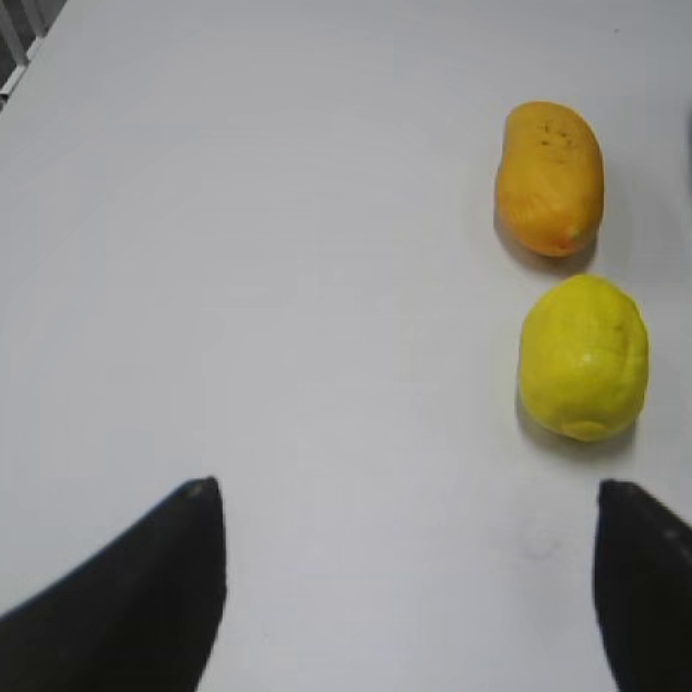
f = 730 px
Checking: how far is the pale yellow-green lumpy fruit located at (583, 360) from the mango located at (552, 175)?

13.8cm

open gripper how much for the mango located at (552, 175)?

6.6cm

